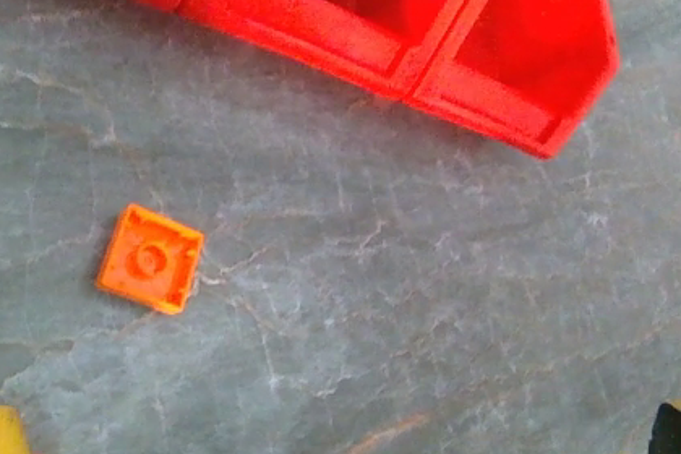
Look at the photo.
Does hugging the left side of the frame give more or less clearance from the containers seen at [529, 4] than hugging the right side?
more
If the orange square plate seen at [149, 256] were nudged away from the picture's centre line, which way would it travel, right or left?
left
To centre the orange square plate seen at [149, 256] in view, should the wrist camera pan right or left?
left
